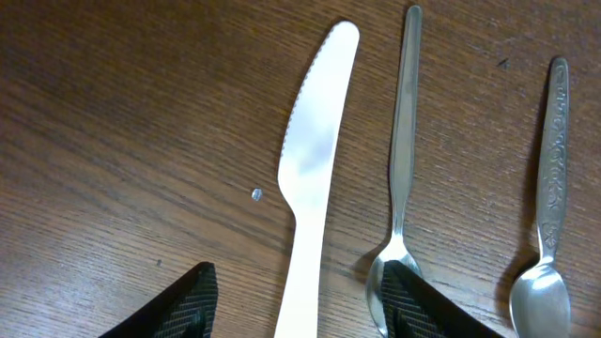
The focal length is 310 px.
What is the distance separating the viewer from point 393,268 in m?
0.086

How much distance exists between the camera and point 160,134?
0.421 feet

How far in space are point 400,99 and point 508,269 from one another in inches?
3.81

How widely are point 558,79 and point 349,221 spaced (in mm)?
106

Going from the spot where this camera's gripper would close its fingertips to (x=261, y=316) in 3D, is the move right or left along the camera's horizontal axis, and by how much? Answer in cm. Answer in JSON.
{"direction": "left", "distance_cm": 1.8}

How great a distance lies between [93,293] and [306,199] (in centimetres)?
10.9

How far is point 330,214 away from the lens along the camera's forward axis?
0.448 ft

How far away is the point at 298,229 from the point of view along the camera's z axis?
13.6 cm

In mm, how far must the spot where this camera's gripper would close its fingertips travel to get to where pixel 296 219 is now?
42

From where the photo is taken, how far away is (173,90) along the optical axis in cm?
12.5

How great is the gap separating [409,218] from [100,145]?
0.455ft

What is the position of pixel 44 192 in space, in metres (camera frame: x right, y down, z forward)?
(-0.112, 0.010, 0.132)

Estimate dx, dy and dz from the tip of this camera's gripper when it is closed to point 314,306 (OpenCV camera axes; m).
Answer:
(0.007, 0.031, 0.048)

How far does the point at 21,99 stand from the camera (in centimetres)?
12.5

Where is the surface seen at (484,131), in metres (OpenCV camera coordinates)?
(0.079, -0.016, 0.131)

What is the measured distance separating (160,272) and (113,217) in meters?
0.033

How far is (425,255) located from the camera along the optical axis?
0.141 m

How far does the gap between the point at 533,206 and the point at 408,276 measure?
0.322 ft

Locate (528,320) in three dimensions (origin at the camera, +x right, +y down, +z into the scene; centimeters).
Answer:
(10.8, 7.2, 14.4)

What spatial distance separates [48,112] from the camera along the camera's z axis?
0.126 meters

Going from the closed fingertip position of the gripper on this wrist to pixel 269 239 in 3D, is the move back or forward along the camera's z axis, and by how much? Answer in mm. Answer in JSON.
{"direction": "forward", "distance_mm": 42}

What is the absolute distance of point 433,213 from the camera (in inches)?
5.41
